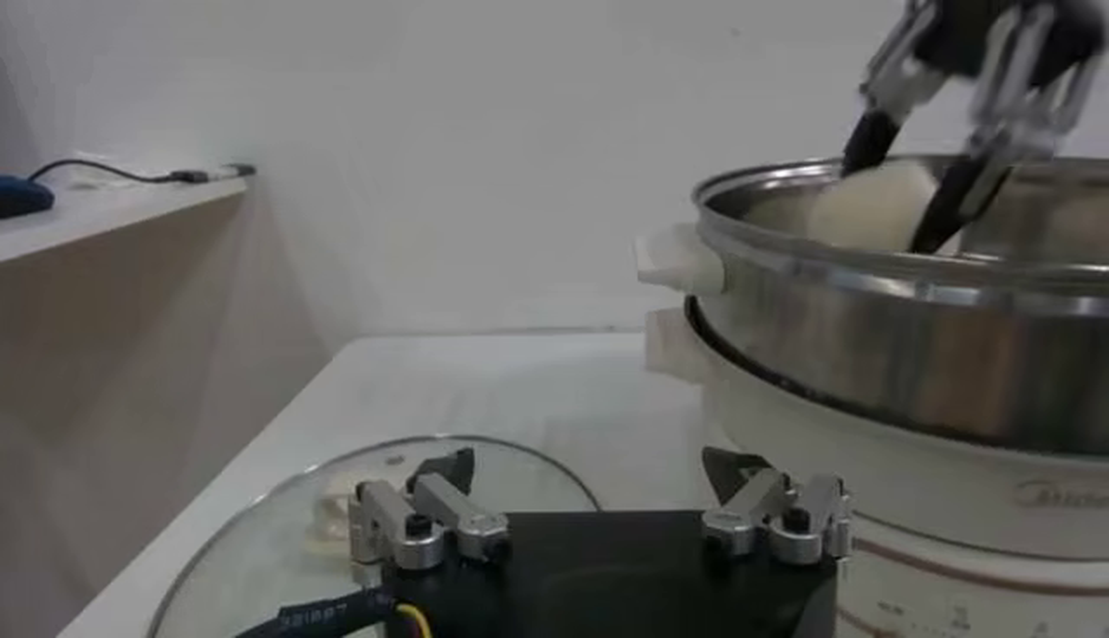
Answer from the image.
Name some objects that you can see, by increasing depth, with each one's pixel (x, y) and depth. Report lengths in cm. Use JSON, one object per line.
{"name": "white electric steamer pot", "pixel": [962, 404], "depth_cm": 22.2}
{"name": "dark blue object", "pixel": [19, 196], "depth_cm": 47.0}

